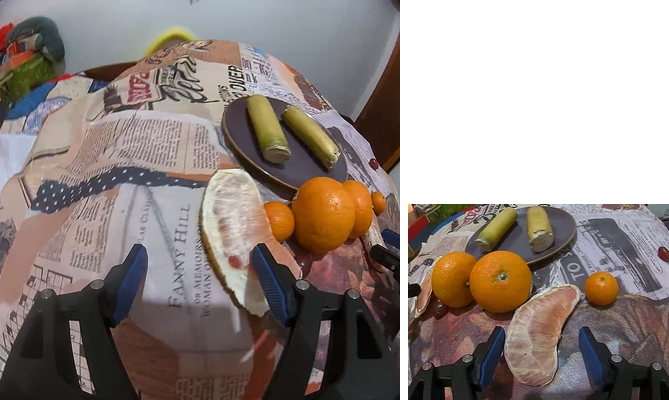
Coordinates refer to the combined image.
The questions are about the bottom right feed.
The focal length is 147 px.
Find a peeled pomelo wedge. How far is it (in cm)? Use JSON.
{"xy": [539, 333], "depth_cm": 11.3}
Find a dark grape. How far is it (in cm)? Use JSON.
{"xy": [664, 254], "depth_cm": 17.0}
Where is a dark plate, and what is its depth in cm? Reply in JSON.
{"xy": [565, 222], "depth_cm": 22.0}
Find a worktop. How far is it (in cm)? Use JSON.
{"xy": [629, 326], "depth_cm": 11.8}
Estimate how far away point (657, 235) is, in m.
0.207
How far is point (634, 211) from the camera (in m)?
0.282
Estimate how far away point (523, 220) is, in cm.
25.9
